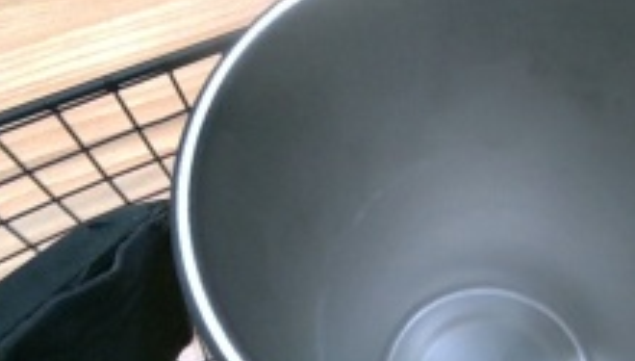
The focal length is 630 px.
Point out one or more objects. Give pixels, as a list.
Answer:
- empty cup [532,229]

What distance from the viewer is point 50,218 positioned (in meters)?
0.22

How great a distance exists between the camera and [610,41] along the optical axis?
0.09m

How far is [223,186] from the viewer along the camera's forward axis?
82mm

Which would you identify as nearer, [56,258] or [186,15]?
[56,258]

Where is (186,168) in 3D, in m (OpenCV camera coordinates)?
(-0.015, -0.001, 0.075)

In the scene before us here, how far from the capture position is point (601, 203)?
109 mm

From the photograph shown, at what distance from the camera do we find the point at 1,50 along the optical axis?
0.897 feet

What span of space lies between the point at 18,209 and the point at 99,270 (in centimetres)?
17.2

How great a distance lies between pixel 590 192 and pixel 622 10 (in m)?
0.04

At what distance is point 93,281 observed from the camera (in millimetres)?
71

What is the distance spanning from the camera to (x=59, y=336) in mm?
66

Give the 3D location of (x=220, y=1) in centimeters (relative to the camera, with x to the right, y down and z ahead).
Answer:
(-3.9, -7.5, 27.1)

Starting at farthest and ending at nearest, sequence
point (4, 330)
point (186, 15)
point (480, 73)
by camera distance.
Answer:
point (186, 15)
point (480, 73)
point (4, 330)

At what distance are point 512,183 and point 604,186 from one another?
0.02 m

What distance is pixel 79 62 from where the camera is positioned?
0.26m

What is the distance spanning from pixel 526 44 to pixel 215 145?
56 millimetres

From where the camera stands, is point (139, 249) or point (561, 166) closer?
point (139, 249)
